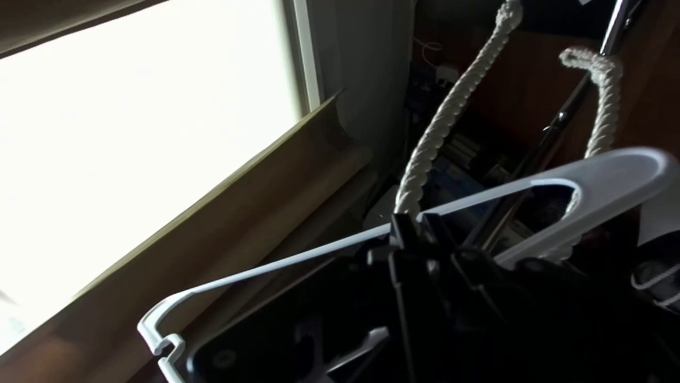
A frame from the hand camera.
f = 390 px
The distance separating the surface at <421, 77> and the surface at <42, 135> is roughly 1468 millimeters.
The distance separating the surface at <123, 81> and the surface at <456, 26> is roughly 1253 millimeters.
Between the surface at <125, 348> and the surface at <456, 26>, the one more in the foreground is the surface at <125, 348>.
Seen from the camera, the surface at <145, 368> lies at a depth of 897 millimeters.
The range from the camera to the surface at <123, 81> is 745 millimeters.
